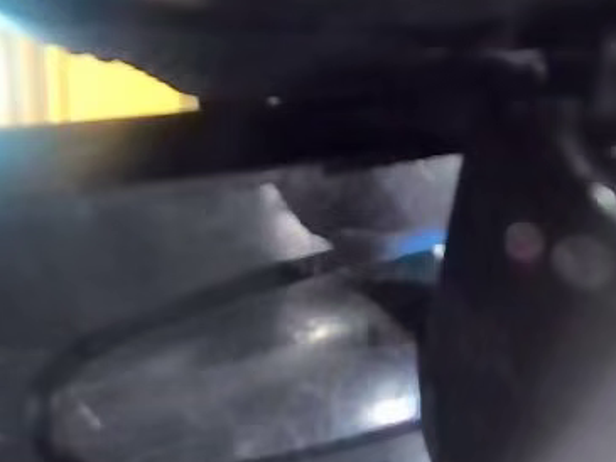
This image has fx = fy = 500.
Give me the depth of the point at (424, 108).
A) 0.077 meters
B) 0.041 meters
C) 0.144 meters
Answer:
A) 0.077 meters
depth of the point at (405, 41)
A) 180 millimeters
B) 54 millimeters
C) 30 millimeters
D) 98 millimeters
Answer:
B) 54 millimeters
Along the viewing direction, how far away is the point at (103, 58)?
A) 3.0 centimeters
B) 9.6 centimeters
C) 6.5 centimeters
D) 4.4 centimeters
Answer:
C) 6.5 centimeters
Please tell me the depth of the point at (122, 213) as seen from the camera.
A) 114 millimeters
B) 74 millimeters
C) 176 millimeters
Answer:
B) 74 millimeters
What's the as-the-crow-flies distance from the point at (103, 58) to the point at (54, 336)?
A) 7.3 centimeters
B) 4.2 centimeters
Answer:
B) 4.2 centimeters
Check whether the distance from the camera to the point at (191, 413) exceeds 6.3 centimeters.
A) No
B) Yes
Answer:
B) Yes
